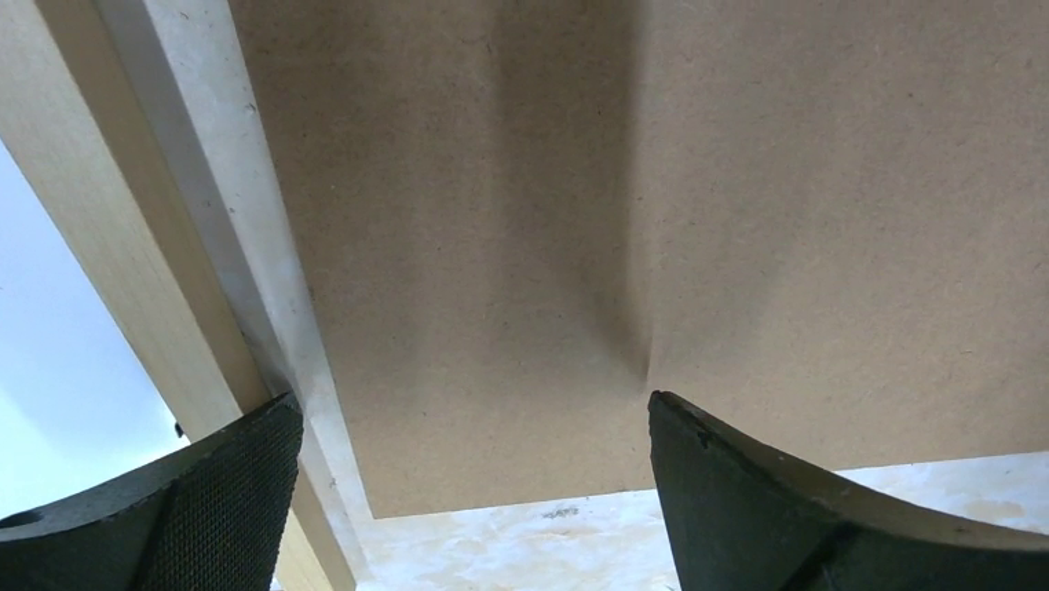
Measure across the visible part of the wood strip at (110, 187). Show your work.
True size ≈ 2.2 cm
Endpoints: (55, 223), (164, 154)
Size in the image = sqrt((164 - 55)^2 + (223 - 154)^2) = 129 px
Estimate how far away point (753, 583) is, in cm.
9.3
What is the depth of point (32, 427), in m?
0.148
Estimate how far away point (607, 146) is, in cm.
11.2
